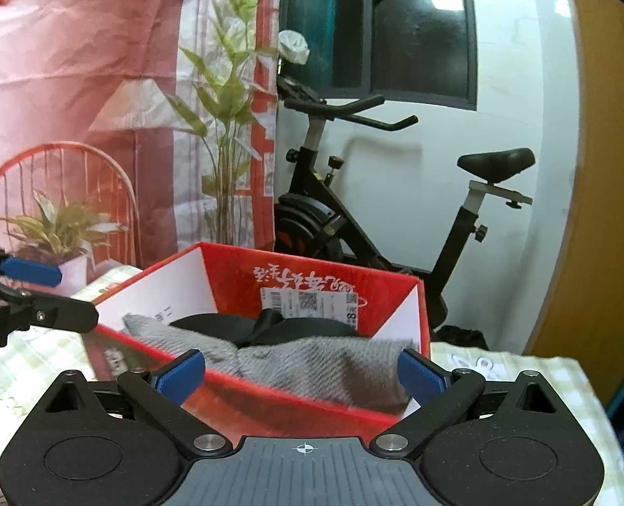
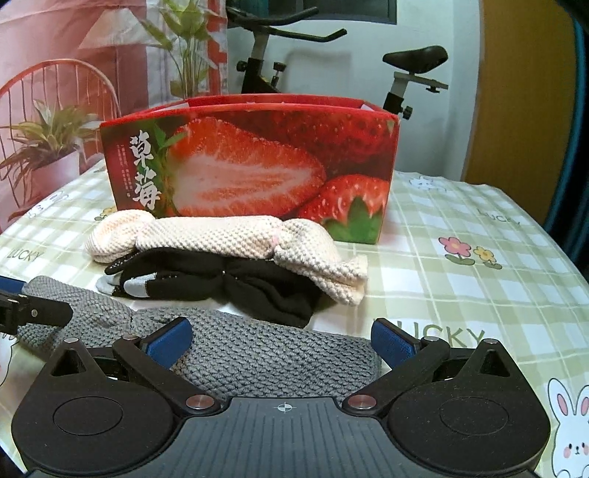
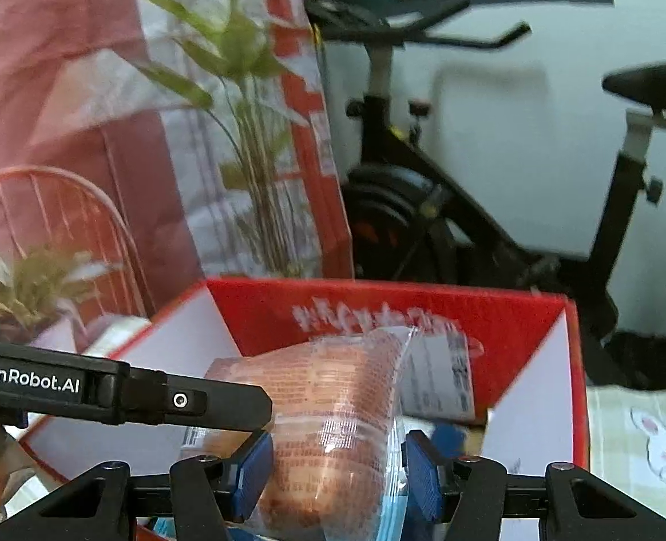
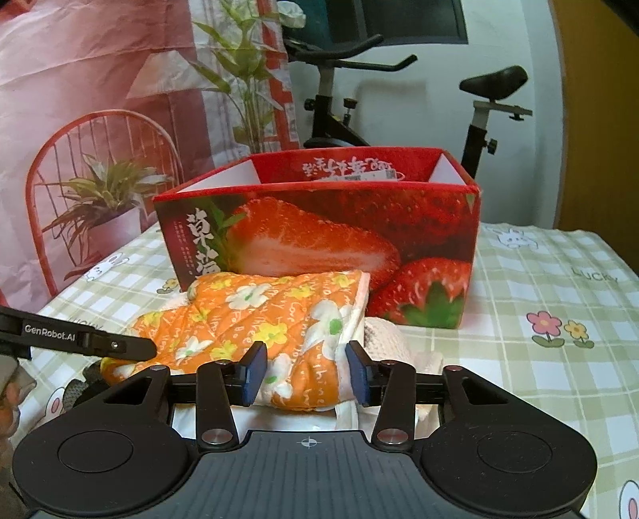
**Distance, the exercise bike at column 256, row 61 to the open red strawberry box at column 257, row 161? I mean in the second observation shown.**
roughly 994 mm

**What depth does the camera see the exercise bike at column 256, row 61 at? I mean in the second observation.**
roughly 914 mm

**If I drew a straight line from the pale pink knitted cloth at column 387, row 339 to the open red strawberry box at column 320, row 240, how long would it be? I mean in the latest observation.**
roughly 106 mm

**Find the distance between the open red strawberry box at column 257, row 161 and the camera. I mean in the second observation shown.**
roughly 232 mm

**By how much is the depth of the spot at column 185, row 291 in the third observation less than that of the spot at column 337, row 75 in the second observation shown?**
326 mm

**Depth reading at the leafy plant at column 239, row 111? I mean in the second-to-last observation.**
roughly 754 mm

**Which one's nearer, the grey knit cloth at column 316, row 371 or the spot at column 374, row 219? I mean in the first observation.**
the grey knit cloth at column 316, row 371

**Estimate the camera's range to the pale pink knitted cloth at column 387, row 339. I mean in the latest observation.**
roughly 161 mm

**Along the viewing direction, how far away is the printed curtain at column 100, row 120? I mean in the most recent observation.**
roughly 462 mm

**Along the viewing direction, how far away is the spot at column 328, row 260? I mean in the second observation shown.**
roughly 165 mm

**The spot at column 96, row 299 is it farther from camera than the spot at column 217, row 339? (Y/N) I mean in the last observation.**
Y

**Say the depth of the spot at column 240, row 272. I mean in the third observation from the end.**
roughly 189 mm

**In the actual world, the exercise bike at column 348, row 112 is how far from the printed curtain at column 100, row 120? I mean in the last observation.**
roughly 830 mm

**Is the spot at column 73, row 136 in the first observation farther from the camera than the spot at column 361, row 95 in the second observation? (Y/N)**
N

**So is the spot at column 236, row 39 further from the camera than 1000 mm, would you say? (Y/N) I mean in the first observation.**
N

